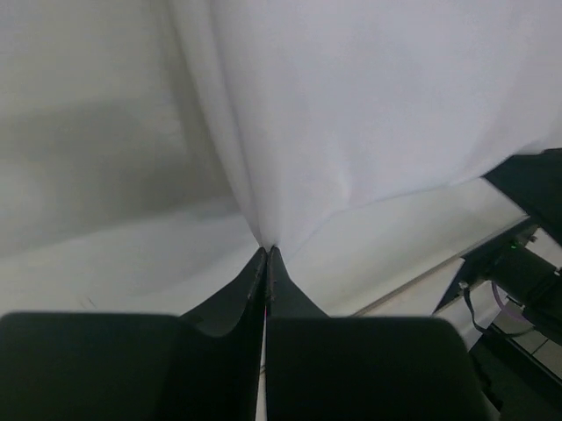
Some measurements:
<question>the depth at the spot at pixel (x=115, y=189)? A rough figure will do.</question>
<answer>About 12 cm.</answer>
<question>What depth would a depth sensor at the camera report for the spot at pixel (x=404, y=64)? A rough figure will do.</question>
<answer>About 16 cm.</answer>
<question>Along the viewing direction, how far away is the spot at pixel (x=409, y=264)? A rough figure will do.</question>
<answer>About 32 cm.</answer>
